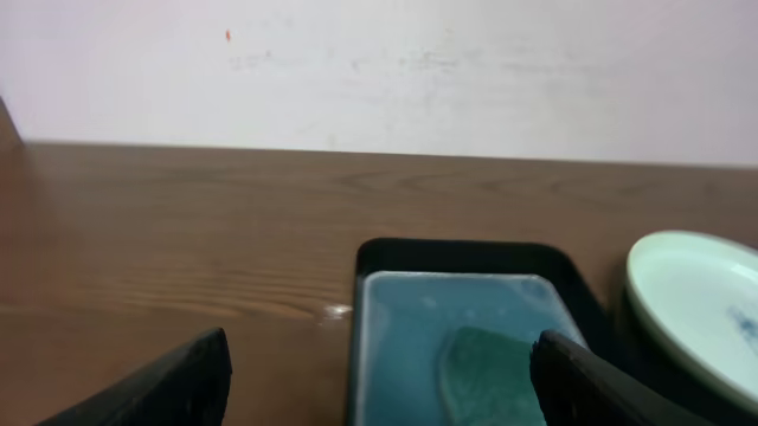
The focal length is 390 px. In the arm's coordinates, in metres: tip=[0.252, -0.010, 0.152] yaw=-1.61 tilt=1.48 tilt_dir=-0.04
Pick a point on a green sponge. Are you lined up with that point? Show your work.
Green sponge: pixel (486, 383)
Where the gripper would land if it went straight down: below the image
Error right in the image ≈ 0.075 m
Error up in the image ≈ 0.086 m
Image right, in the arm's axes = (cos(yaw), sin(yaw)) = (cos(-1.61), sin(-1.61)) = (-0.039, -0.999)
Image up, in the arm's axes = (-sin(yaw), cos(yaw)) = (0.999, -0.039)
Move = error right * image right + error up * image up = 0.075 * (-0.039, -0.999) + 0.086 * (0.999, -0.039) = (0.083, -0.078) m
Target = tip + move = (0.252, -0.010) + (0.083, -0.078) = (0.335, -0.088) m
Length of the move = sqrt(0.083^2 + (-0.078)^2) = 0.114 m
Lined up (within 0.02 m)? 0.114 >= 0.02, so no
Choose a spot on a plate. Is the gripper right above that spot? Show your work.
Plate: pixel (693, 270)
Where the gripper would land if it went straight down: below the image
Error right in the image ≈ 0.303 m
Error up in the image ≈ 0.218 m
Image right, in the arm's axes = (cos(yaw), sin(yaw)) = (cos(-1.61), sin(-1.61)) = (-0.039, -0.999)
Image up, in the arm's axes = (-sin(yaw), cos(yaw)) = (0.999, -0.039)
Move = error right * image right + error up * image up = 0.303 * (-0.039, -0.999) + 0.218 * (0.999, -0.039) = (0.206, -0.311) m
Target = tip + move = (0.252, -0.010) + (0.206, -0.311) = (0.458, -0.321) m
Length of the move = sqrt(0.206^2 + (-0.311)^2) = 0.373 m
Lined up (within 0.02 m)? 0.373 >= 0.02, so no
